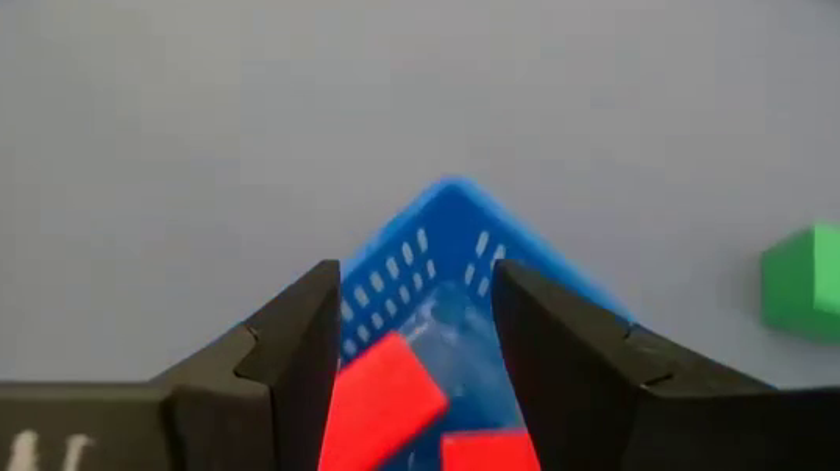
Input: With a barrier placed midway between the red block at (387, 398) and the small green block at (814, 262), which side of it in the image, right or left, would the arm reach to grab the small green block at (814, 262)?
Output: right
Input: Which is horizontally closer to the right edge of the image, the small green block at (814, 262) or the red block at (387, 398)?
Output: the small green block
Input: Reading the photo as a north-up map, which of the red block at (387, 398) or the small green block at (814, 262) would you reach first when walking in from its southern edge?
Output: the red block
